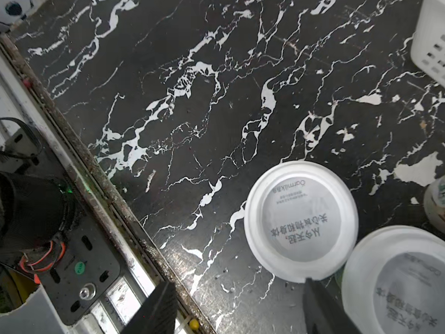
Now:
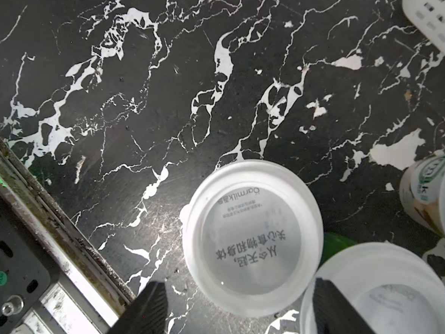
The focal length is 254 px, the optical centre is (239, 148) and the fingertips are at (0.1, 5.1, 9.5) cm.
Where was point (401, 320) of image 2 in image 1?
[430, 294]
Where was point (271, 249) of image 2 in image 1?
[315, 230]
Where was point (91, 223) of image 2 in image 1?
[155, 226]
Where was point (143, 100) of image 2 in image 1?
[204, 128]
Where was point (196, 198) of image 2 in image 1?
[256, 187]
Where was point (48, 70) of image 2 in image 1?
[133, 105]
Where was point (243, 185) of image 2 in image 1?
[293, 175]
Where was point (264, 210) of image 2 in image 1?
[309, 199]
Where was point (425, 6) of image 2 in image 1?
[428, 55]
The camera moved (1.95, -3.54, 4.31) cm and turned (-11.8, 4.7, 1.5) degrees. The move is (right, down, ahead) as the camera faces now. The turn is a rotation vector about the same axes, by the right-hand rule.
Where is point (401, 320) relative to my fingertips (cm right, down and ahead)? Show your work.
Same point in image 1: (430, 294)
Lens distortion: small
With the camera's turn undone = (430, 294) rotated by (11.8, -4.7, -1.5) degrees = (388, 221)
Shift in y = 221 - 320 = -99 px
Pixels from centre = 221 - 148 = 73 px
Depth = (focal length · move down - pixels from centre · move ahead) / shift = (254 · (-3.54) - 73 · 4.31) / (-99) = (-899.16 - 314.63) / (-99) = -1213.79 / (-99) = 12.3 cm
Right of the camera ≈ 7.9 cm
Down from the camera ≈ 7.8 cm
Offset = (right, down, depth) - fingertips = (7.9, 7.8, 12.3) - (0.1, 5.1, 9.5) = (7.8, 2.7, 2.8) cm
Between the fingers? no
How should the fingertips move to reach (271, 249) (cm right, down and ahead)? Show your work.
Same point in image 1: (315, 230)
Lens distortion: small
With the camera's turn undone = (315, 230) rotated by (11.8, -4.7, -1.5) degrees = (291, 172)
Shift in y = 172 - 249 = -77 px
Pixels from centre = 172 - 148 = 24 px
Depth = (focal length · move down - pixels from centre · move ahead) / shift = (254 · (-3.54) - 24 · 4.31) / (-77) = (-899.16 - 103.44) / (-77) = -1002.6 / (-77) = 13.0 cm
Right of the camera ≈ 1.6 cm
Down from the camera ≈ 4.8 cm
Offset = (right, down, depth) - fingertips = (1.6, 4.8, 13.0) - (0.1, 5.1, 9.5) = (1.5, -0.3, 3.5) cm
Between the fingers? no
